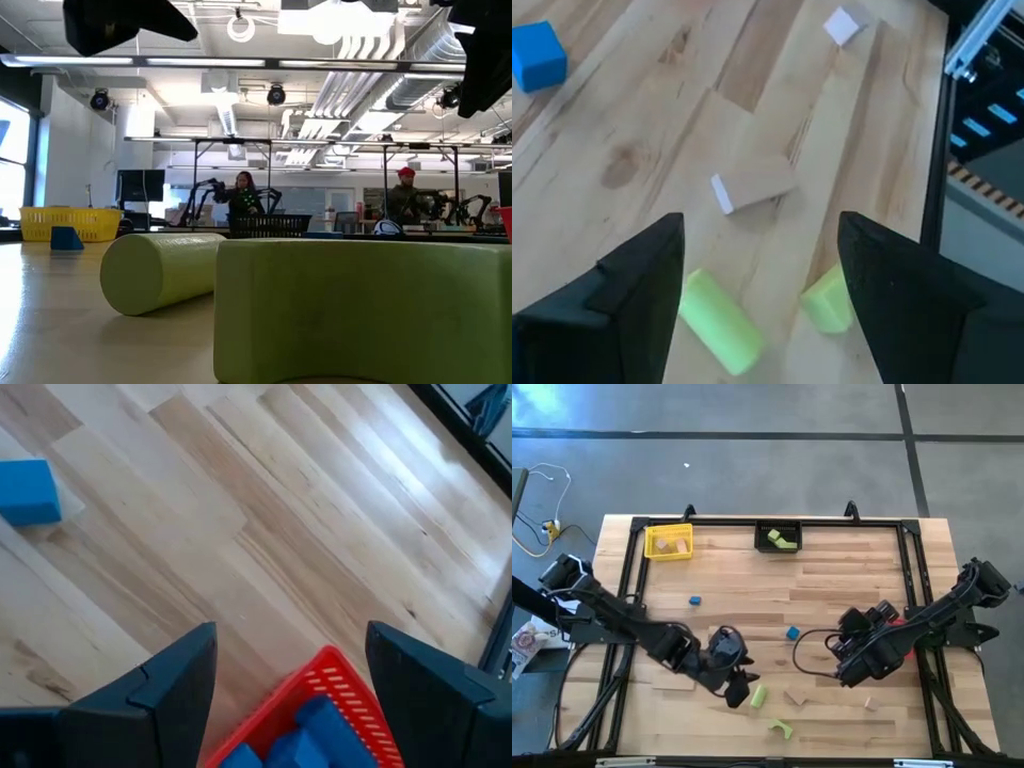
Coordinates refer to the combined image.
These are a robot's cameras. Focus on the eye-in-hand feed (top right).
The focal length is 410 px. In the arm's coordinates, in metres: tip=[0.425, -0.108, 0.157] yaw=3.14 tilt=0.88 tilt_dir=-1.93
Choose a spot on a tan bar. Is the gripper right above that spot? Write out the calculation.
Tan bar: pixel (751, 185)
Going straight down, the gripper lands at: (643, 306)
Offset right in the image ≈ 0.069 m
Offset up in the image ≈ 0.085 m
Image right, in the arm's axes = (cos(yaw), sin(yaw)) = (cos(3.14), sin(3.14)) = (-1.000, 0.002)
Image up, in the arm's axes = (-sin(yaw), cos(yaw)) = (-0.002, -1.000)
Move = offset right · image right + offset up · image up = 0.069 · (-1.000, 0.002) + 0.085 · (-0.002, -1.000) = (-0.069, -0.085) m
Target = tip + move = (0.425, -0.108) + (-0.069, -0.085) = (0.356, -0.193) m
Length of the move = √((-0.069)² + (-0.085)²) = 0.109 m
Lined up (within 0.02 m)? 0.109 ≥ 0.02, so no
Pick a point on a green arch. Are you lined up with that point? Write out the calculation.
Green arch: pixel (828, 300)
Going straight down, the gripper lands at: (643, 306)
Offset right in the image ≈ 0.116 m
Offset up in the image ≈ 0.005 m
Image right, in the arm's axes = (cos(yaw), sin(yaw)) = (cos(3.14), sin(3.14)) = (-1.000, 0.002)
Image up, in the arm's axes = (-sin(yaw), cos(yaw)) = (-0.002, -1.000)
Move = offset right · image right + offset up · image up = 0.116 · (-1.000, 0.002) + 0.005 · (-0.002, -1.000) = (-0.116, -0.005) m
Target = tip + move = (0.425, -0.108) + (-0.116, -0.005) = (0.309, -0.113) m
Length of the move = √((-0.116)² + (-0.005)²) = 0.116 m
Lined up (within 0.02 m)? 0.116 ≥ 0.02, so no
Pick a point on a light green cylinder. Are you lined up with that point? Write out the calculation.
Light green cylinder: pixel (717, 320)
Going straight down, the gripper lands at: (643, 306)
Offset right in the image ≈ 0.041 m
Offset up in the image ≈ -0.009 m
Image right, in the arm's axes = (cos(yaw), sin(yaw)) = (cos(3.14), sin(3.14)) = (-1.000, 0.002)
Image up, in the arm's axes = (-sin(yaw), cos(yaw)) = (-0.002, -1.000)
Move = offset right · image right + offset up · image up = 0.041 · (-1.000, 0.002) + (-0.009) · (-0.002, -1.000) = (-0.041, 0.009) m
Target = tip + move = (0.425, -0.108) + (-0.041, 0.009) = (0.384, -0.099) m
Length of the move = √((-0.041)² + 0.009²) = 0.042 m
Lined up (within 0.02 m)? 0.042 ≥ 0.02, so no
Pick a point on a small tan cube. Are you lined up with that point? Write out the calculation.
Small tan cube: pixel (840, 24)
Going straight down, the gripper lands at: (643, 306)
Offset right in the image ≈ 0.168 m
Offset up in the image ≈ 0.272 m
Image right, in the arm's axes = (cos(yaw), sin(yaw)) = (cos(3.14), sin(3.14)) = (-1.000, 0.002)
Image up, in the arm's axes = (-sin(yaw), cos(yaw)) = (-0.002, -1.000)
Move = offset right · image right + offset up · image up = 0.168 · (-1.000, 0.002) + 0.272 · (-0.002, -1.000) = (-0.169, -0.272) m
Target = tip + move = (0.425, -0.108) + (-0.169, -0.272) = (0.256, -0.380) m
Length of the move = √((-0.169)² + (-0.272)²) = 0.320 m
Lined up (within 0.02 m)? 0.320 ≥ 0.02, so no
